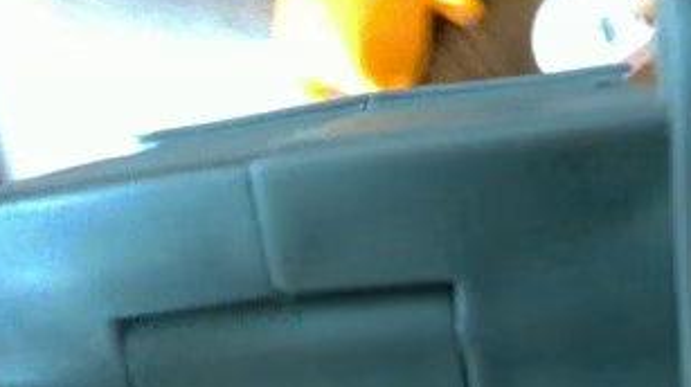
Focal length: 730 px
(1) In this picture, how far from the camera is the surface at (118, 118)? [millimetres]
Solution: 501
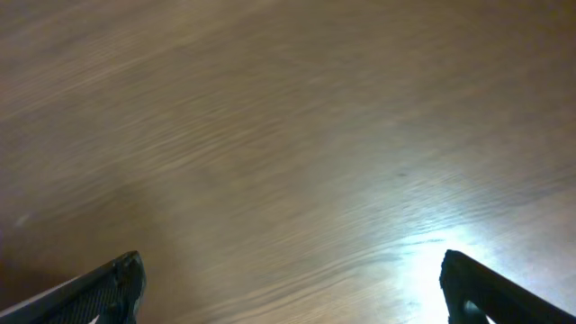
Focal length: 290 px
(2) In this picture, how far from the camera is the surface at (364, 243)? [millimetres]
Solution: 294
